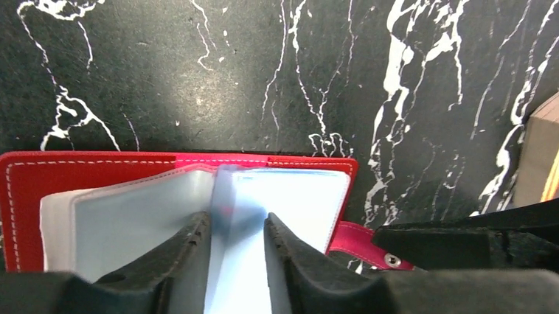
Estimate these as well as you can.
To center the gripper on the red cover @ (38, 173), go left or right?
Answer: Left.
